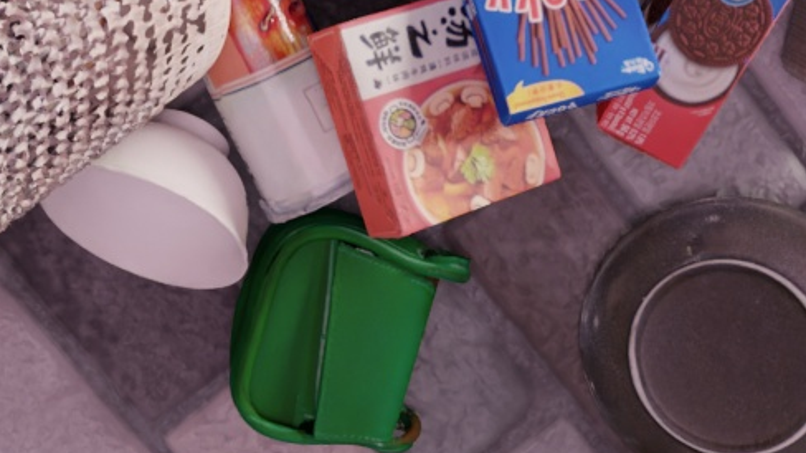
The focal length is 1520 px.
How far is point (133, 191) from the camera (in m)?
0.786
